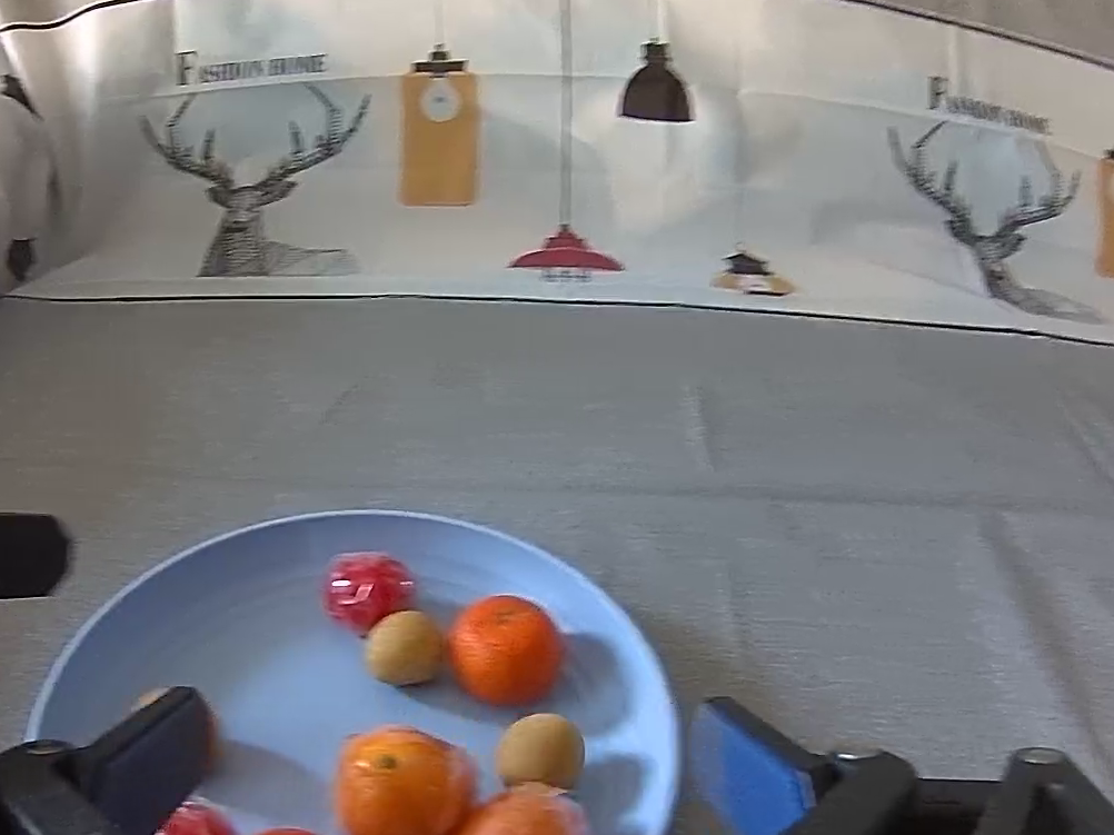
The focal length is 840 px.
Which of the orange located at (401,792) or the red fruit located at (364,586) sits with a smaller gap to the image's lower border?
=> the orange
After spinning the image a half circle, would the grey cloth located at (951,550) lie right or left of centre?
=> left
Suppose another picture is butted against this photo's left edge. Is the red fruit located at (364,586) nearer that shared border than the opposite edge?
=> yes
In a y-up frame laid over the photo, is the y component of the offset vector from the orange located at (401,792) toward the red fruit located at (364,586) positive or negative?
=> positive
